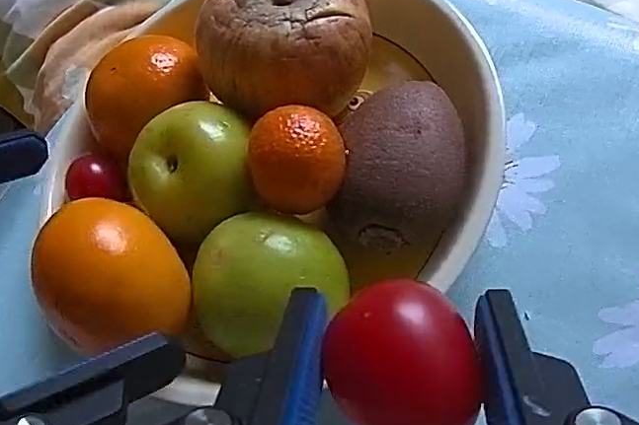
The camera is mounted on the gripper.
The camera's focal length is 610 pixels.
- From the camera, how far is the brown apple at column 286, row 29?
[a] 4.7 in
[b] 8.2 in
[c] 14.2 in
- b
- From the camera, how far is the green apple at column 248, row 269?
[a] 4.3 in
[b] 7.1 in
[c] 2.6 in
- b
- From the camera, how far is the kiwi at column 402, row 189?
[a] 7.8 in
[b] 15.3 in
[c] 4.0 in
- a
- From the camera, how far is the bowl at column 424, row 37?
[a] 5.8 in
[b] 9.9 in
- b
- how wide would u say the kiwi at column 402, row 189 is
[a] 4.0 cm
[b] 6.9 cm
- a
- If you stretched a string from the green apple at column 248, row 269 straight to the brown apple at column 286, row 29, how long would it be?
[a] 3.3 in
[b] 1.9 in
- a
